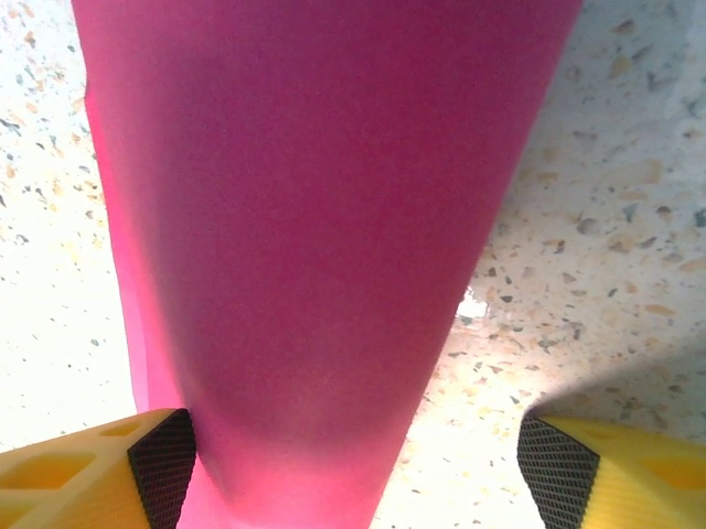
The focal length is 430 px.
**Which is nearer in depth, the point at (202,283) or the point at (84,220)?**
the point at (202,283)

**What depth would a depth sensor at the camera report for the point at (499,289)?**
78 millimetres

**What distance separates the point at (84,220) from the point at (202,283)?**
47 millimetres

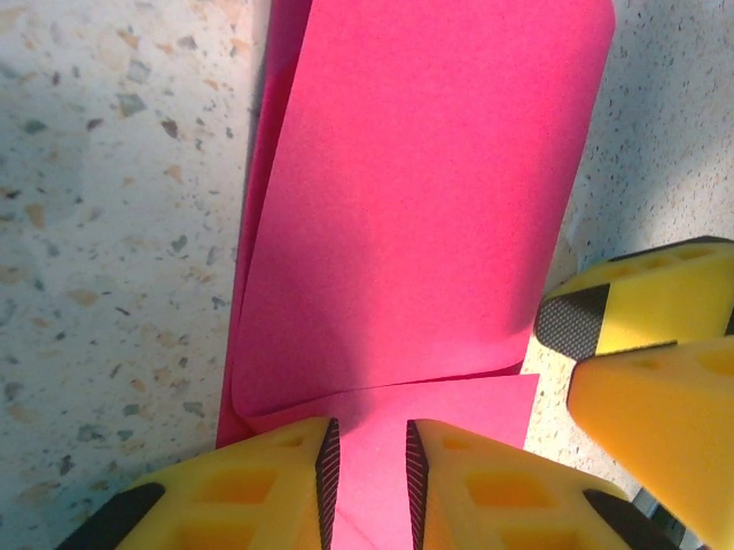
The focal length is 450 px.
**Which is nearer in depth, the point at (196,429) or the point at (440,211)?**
the point at (196,429)

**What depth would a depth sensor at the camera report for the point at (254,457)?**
71 millimetres

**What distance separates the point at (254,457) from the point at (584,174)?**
134 millimetres

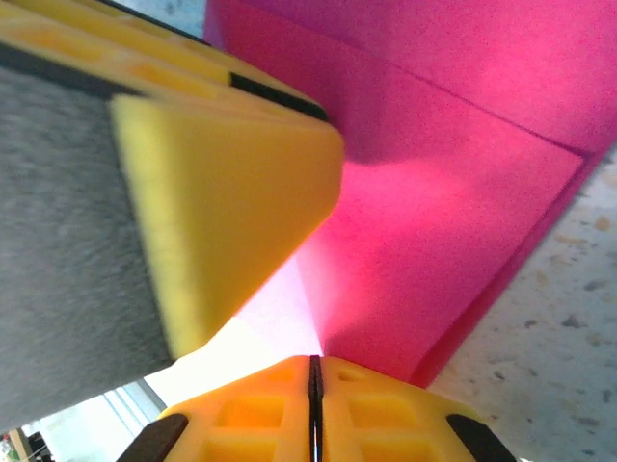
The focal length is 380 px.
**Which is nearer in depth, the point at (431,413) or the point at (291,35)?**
the point at (431,413)

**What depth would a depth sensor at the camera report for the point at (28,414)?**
51 millimetres

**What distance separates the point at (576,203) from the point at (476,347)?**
33 millimetres

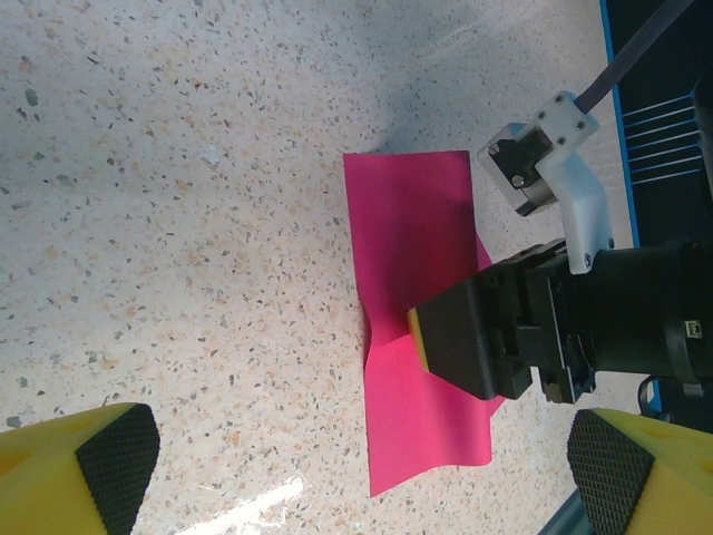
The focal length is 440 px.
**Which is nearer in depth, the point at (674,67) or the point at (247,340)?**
the point at (247,340)

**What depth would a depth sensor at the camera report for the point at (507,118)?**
390 millimetres

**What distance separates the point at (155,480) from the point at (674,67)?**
827 millimetres

